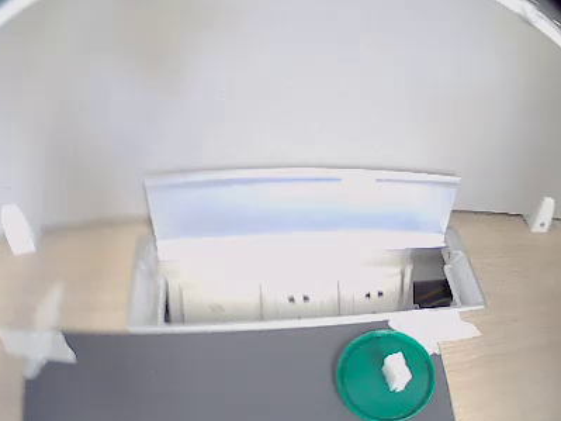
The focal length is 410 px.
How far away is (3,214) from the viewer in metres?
0.354

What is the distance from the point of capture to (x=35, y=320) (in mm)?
317

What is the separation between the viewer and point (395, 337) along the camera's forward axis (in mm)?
318

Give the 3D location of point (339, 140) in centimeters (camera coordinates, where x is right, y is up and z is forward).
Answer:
(5.4, 6.6, 35.6)

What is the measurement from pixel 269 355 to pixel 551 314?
1.110 ft

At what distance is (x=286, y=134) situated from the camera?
349mm

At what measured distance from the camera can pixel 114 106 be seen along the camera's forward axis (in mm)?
306

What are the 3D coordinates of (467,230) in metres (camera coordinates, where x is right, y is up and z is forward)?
(0.225, -0.015, 0.430)

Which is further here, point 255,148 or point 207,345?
point 255,148

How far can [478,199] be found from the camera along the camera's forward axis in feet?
1.356

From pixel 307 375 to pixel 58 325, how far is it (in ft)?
0.790

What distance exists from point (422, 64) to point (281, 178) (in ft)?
0.584

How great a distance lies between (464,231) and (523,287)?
0.352 feet

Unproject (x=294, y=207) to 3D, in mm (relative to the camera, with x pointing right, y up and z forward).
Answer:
(14, 3, 391)

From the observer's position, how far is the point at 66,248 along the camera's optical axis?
15.25 inches

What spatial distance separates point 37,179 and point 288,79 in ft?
0.915

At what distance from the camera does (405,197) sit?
1.274 ft

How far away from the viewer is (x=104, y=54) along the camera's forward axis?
26.5 cm

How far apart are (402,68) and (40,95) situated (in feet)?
1.075

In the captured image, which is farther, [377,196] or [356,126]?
[377,196]
